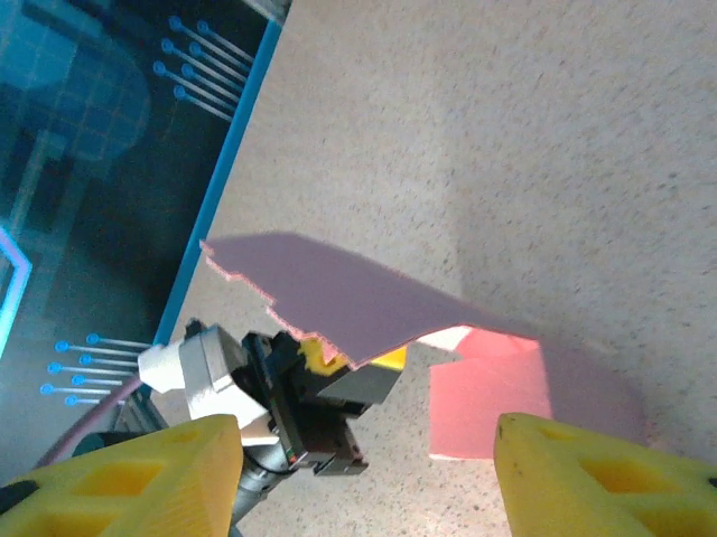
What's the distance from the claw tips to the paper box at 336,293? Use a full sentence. From the end effector fingertips to the paper box at 336,293 it is 2.6 inches.
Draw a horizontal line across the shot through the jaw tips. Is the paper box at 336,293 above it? Yes.
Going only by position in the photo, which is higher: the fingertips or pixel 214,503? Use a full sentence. In the photo, the fingertips appear higher than pixel 214,503.
